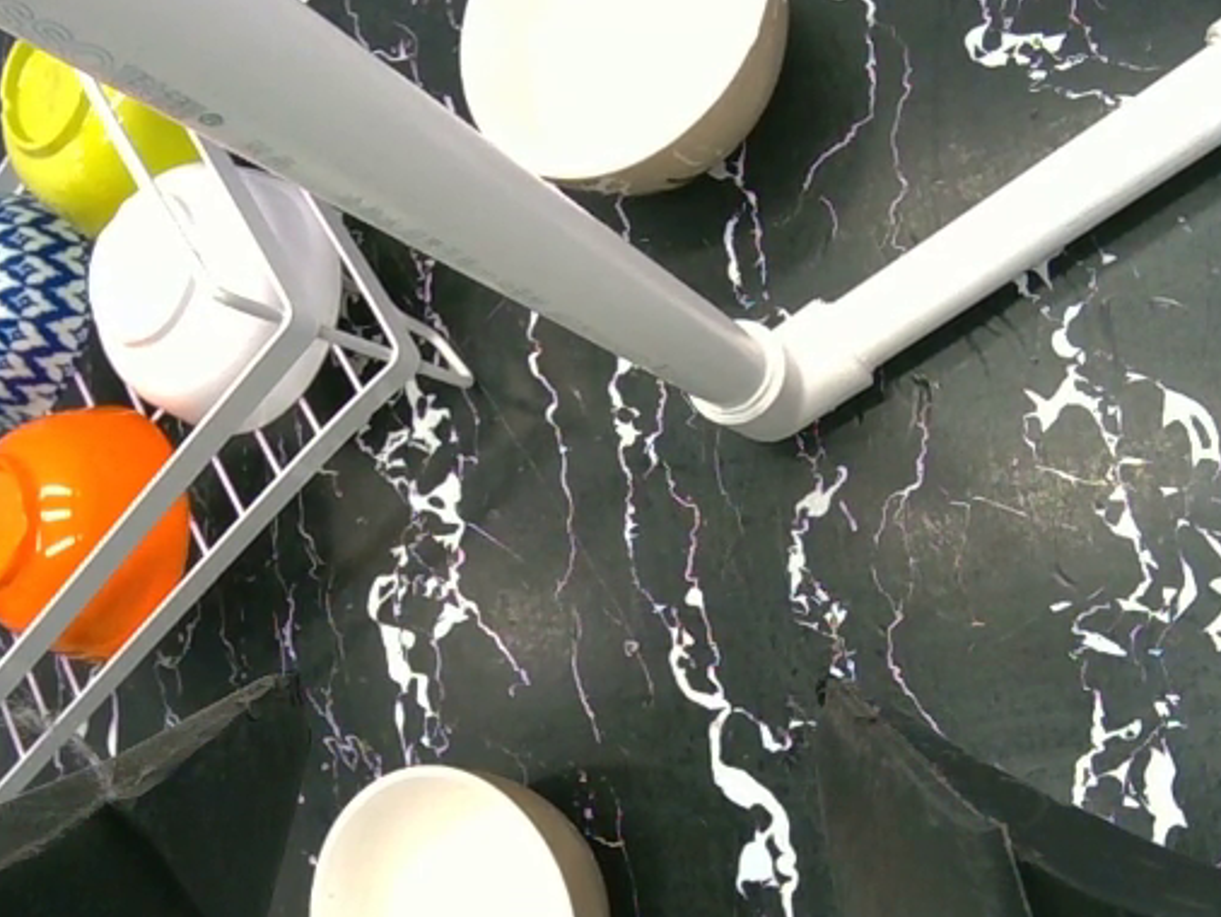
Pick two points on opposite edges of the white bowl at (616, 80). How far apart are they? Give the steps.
Physical size ~ 10.8 cm
Opposite edges: (464, 91), (770, 91)
Apparent size = 770 - 464 = 306 px
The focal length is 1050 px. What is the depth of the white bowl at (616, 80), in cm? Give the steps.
Distance = focal length * physical size / apparent size = 1050 * 10.8 / 306 = 37.1 cm
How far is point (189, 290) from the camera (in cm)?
38.8
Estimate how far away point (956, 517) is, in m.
0.342
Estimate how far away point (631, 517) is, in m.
0.400
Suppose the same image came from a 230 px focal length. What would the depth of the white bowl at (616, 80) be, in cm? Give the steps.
Distance = focal length * physical size / apparent size = 230 * 10.8 / 306 = 8.1 cm
